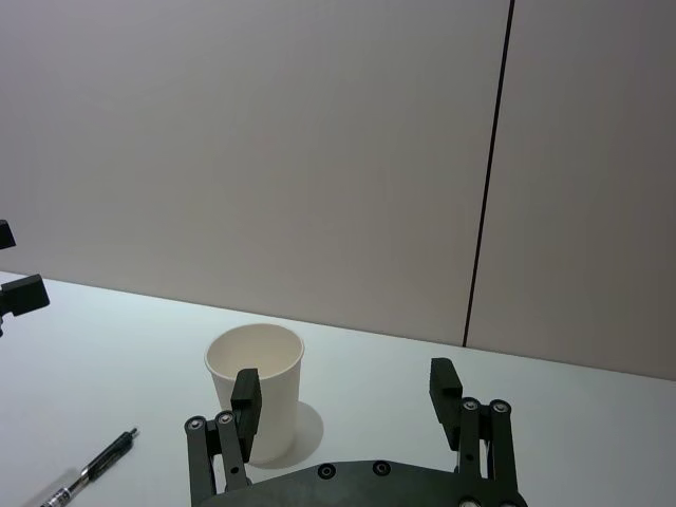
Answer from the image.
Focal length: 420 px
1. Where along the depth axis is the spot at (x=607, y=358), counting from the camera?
Depth: 19.8 inches.
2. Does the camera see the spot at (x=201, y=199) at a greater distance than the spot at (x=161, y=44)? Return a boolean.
True
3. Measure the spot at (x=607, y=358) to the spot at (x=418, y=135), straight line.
~14.0 inches
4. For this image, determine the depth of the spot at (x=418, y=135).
About 18.3 inches.
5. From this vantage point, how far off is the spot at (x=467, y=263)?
Maybe 20.1 inches.
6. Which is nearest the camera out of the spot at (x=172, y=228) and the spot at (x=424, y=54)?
The spot at (x=424, y=54) is nearer the lens.
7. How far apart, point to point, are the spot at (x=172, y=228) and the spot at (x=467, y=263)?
My estimate is 16.7 inches.
